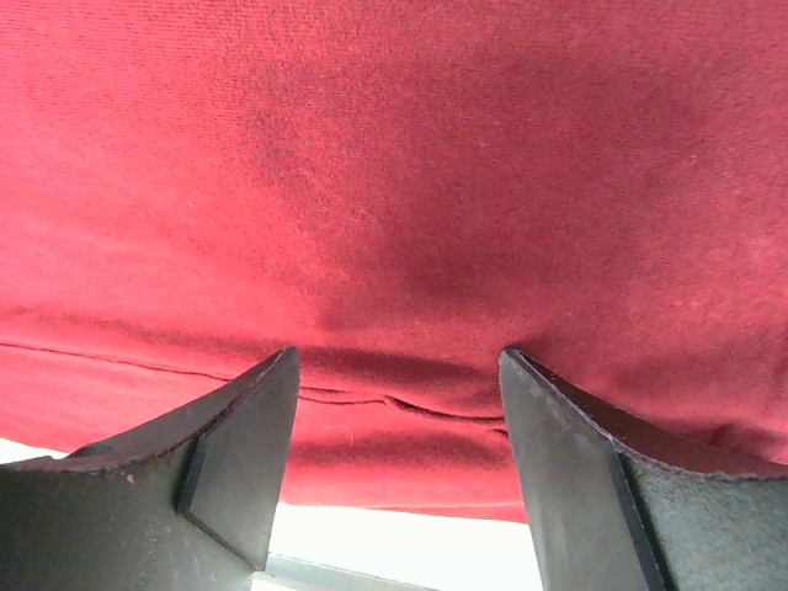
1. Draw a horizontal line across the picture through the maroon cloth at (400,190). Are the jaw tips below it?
yep
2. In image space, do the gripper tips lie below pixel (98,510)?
nope
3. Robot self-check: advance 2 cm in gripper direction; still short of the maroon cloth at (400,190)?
nope
